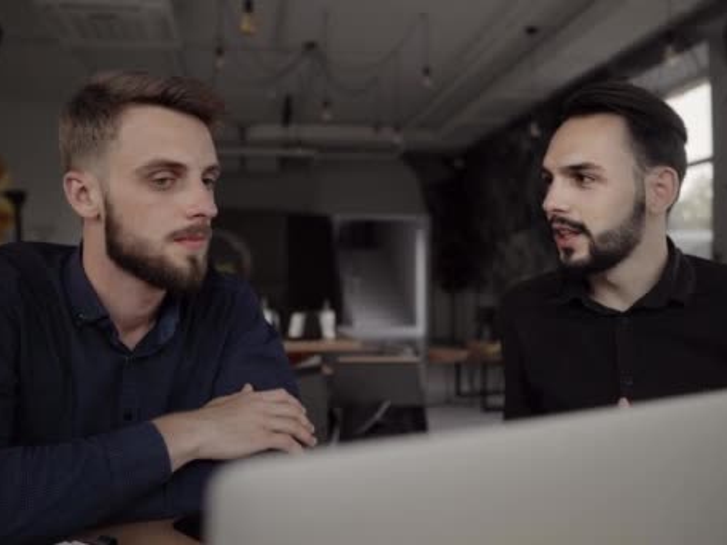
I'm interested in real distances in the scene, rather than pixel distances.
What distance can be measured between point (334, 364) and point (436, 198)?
315 inches

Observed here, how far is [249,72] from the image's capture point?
7.62 metres

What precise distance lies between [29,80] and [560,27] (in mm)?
5392

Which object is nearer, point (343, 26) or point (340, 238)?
point (343, 26)

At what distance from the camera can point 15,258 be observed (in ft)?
4.52

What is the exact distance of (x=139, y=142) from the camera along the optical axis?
4.40ft

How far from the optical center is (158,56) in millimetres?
7062

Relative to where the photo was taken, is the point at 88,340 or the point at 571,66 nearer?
the point at 88,340

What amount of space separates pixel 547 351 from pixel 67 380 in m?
0.92

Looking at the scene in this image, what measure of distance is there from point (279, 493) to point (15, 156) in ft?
28.7

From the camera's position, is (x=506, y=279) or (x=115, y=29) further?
(x=506, y=279)

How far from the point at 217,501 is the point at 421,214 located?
1188 centimetres

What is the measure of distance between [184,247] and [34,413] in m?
0.39

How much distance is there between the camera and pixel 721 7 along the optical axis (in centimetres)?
537

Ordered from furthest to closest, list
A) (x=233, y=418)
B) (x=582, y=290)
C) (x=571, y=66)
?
(x=571, y=66) > (x=582, y=290) > (x=233, y=418)

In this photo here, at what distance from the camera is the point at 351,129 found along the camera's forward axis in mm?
10232

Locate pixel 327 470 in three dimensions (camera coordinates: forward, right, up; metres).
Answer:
(0.37, -0.02, -0.10)

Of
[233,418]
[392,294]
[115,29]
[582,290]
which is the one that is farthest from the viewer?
[392,294]

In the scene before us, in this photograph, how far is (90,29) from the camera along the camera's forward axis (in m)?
5.37

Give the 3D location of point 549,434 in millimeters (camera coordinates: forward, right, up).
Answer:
(441, 115, -100)

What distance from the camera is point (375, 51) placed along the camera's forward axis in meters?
6.89

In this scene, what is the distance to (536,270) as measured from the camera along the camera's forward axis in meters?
8.39

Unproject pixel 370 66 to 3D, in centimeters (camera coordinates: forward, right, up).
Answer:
(737, 8, 213)
